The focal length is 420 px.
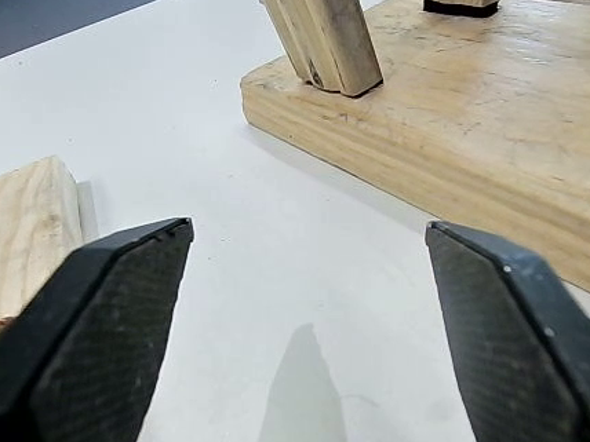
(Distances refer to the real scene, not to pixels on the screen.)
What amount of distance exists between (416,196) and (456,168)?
2.1cm

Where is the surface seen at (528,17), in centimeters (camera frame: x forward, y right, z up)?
(19.5, 11.4, 9.9)

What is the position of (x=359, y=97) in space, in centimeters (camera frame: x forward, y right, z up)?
(17.1, 2.7, 5.2)

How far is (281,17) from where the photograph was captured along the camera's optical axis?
165 millimetres

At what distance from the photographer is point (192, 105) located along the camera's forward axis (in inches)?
9.92

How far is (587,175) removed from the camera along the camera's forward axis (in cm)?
11.5

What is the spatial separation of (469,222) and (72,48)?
37.2cm

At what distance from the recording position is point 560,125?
0.434ft

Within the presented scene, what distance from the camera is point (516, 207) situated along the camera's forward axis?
120 mm

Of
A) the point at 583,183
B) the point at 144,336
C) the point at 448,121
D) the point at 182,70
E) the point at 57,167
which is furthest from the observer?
the point at 182,70

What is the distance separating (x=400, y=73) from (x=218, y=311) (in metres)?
0.13

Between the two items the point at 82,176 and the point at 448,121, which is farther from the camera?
the point at 82,176

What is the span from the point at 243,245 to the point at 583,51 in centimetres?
15.8

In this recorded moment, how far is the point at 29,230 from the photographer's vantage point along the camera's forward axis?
0.16 m

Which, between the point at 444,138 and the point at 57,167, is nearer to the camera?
the point at 444,138

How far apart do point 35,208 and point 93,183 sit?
43mm

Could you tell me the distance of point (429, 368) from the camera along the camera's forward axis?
0.367 ft

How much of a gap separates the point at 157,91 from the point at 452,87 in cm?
19.2

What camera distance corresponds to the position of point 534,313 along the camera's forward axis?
5.6cm

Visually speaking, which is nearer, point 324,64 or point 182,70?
point 324,64

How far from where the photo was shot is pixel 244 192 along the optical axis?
18.2 cm

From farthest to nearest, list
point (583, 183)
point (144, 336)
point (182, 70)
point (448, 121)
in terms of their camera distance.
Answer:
point (182, 70) → point (448, 121) → point (583, 183) → point (144, 336)

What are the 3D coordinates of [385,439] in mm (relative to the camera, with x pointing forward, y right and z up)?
(102, 22, -53)
